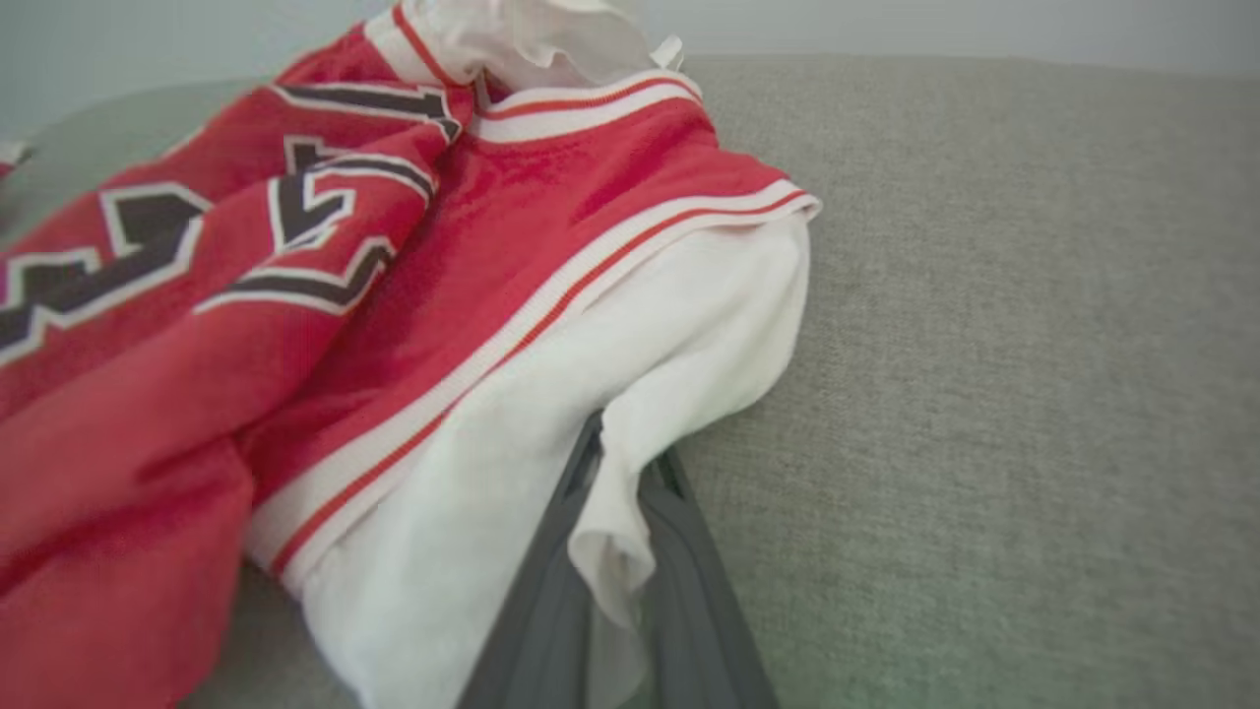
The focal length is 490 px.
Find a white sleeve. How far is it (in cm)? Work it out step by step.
Location: (671, 353)
Endpoints: (325, 654), (803, 303)
Apparent size = √((803 - 325)² + (654 - 303)²) = 593 px
Real size ≈ 11.5 cm
Depth = focal length × real size / apparent size = 490 × 11.5 / 593 = 9.5 cm
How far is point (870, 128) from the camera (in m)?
0.162
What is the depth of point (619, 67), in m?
0.169
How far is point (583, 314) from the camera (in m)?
0.110
